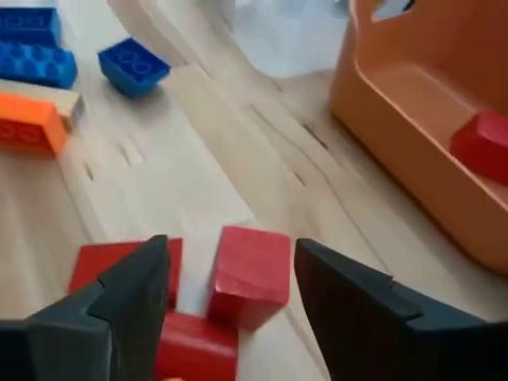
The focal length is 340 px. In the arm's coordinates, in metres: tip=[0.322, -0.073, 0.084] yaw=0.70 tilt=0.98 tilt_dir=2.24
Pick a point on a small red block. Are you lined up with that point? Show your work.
Small red block: at (197, 352)
Spot straight below the gripper: (227, 285)
Gap right in the picture ≈ -0.010 m
Gap up in the picture ≈ -0.018 m
Picture right, in the arm's axes = (cos(yaw), sin(yaw)) = (cos(0.70), sin(0.70)) = (0.765, 0.644)
Picture up, in the arm's axes = (-sin(yaw), cos(yaw)) = (-0.644, 0.765)
Move = gap right × picture right + gap up × picture up = -0.010 × (0.765, 0.644) + (-0.018) × (-0.644, 0.765) = (0.004, -0.020) m
New position = tip + move = (0.322, -0.073) + (0.004, -0.020) = (0.326, -0.093) m
Length of the move = √(0.004² + (-0.020)²) = 0.02040 m
Lined up (within 0.02 m)? 0.02040 ≥ 0.02, so no
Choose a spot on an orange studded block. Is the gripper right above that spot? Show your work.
Orange studded block: at (4, 121)
Spot straight below the gripper: (227, 285)
Gap right in the picture ≈ -0.131 m
Gap up in the picture ≈ 0.109 m
Picture right, in the arm's axes = (cos(yaw), sin(yaw)) = (cos(0.70), sin(0.70)) = (0.765, 0.644)
Picture up, in the arm's axes = (-sin(yaw), cos(yaw)) = (-0.644, 0.765)
Move = gap right × picture right + gap up × picture up = -0.131 × (0.765, 0.644) + 0.109 × (-0.644, 0.765) = (-0.170, -0.001) m
New position = tip + move = (0.322, -0.073) + (-0.170, -0.001) = (0.152, -0.074) m
Length of the move = √((-0.170)² + (-0.001)²) = 0.170 m
Lined up (within 0.02 m)? 0.170 ≥ 0.02, so no
